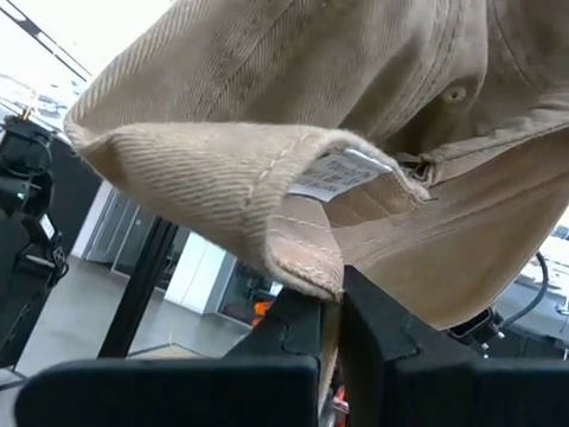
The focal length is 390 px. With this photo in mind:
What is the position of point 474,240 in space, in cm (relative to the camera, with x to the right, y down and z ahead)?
(8.4, 1.2, 16.7)

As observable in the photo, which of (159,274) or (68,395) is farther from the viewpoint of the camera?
(159,274)

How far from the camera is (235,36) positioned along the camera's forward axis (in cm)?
11.6

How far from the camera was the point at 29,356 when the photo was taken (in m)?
3.08

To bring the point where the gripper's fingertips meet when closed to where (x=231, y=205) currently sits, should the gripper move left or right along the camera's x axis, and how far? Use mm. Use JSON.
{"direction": "left", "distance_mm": 22}

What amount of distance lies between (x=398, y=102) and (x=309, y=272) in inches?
3.70

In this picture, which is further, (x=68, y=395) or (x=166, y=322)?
(x=166, y=322)

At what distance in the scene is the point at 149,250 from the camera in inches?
26.62

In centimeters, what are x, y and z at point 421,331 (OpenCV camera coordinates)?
(2.4, 2.1, 6.6)

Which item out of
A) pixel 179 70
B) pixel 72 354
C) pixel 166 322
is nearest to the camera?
pixel 179 70

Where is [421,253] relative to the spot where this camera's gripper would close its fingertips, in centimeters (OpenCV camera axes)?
(4.7, -0.3, 5.4)

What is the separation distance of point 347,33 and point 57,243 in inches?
32.47

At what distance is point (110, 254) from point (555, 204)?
21.181 ft

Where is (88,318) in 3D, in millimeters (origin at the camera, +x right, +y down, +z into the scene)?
(-2244, 1201, 4352)

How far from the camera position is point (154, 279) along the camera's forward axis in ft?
2.22

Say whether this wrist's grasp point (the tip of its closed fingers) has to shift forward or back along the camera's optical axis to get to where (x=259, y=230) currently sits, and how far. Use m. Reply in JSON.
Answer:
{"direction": "back", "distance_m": 0.033}

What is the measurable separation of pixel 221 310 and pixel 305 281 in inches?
248.67

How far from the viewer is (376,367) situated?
6.5 cm

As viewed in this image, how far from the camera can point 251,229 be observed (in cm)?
7.6

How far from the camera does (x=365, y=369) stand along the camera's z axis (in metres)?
0.07

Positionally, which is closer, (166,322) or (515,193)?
(515,193)

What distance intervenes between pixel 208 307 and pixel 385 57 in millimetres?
6290

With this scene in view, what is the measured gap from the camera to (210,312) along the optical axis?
609.5cm

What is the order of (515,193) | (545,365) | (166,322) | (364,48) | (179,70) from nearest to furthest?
(545,365)
(179,70)
(364,48)
(515,193)
(166,322)

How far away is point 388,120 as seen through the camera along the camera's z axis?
0.500 ft

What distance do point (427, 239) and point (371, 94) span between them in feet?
0.21

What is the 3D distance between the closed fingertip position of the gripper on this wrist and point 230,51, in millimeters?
75
